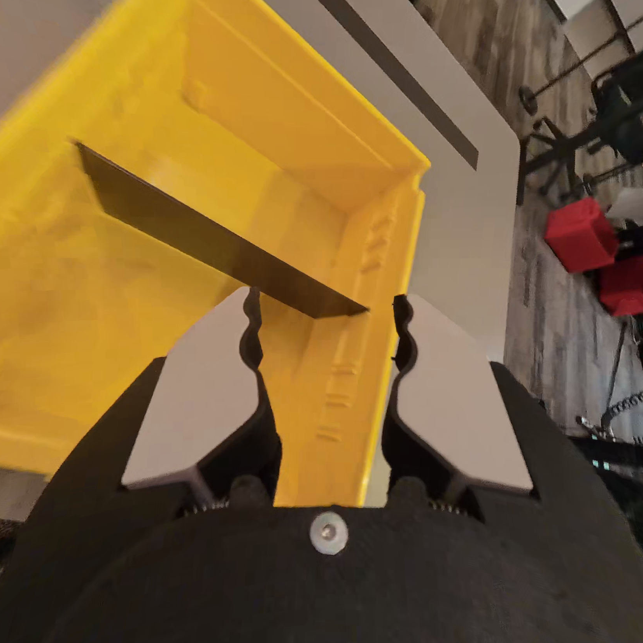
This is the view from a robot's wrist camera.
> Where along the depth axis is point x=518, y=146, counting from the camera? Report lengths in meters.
about 0.613 m
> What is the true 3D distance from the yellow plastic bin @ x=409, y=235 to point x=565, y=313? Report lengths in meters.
about 2.581 m
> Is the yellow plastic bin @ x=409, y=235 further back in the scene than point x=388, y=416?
yes
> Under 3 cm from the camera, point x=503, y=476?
no
